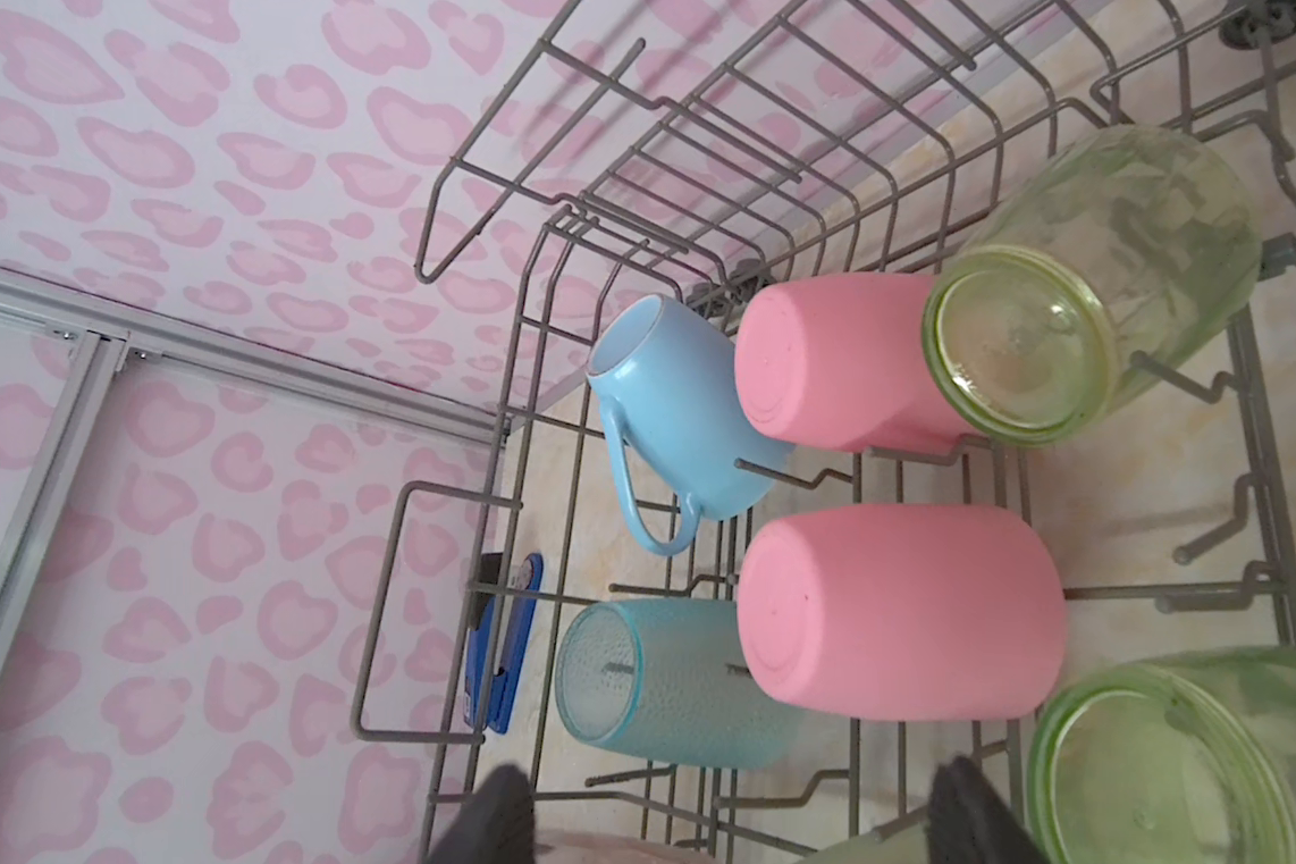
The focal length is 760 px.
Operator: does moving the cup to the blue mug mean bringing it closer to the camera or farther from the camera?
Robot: farther
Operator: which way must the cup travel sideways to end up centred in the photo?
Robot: left
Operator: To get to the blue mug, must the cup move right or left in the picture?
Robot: left
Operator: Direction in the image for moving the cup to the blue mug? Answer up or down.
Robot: up
